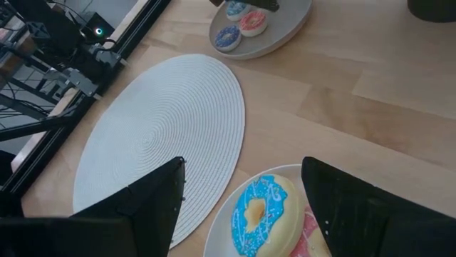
In the wrist view, how should the gripper be shifted to sit in line with the blue donut at column 226, row 36? Answer in a sentence.
Shift it 13 mm to the left and 65 mm up.
Is my end effector aligned on the pink-iced donut at column 252, row 23 inside 40 mm?
No
From the tips of the fingers, how far forward along the approach axis is the blue donut at column 226, row 36? Tell me briefly.
341 mm along the approach axis.
Figure out the distance from the fingertips to the white plate at column 216, row 242. Answer in a sentence.
I'd put it at 184 mm.
Looking at this photo, what's the depth of the pink-iced donut at column 252, row 23? Answer in a sentence.
The pink-iced donut at column 252, row 23 sits about 379 mm away.
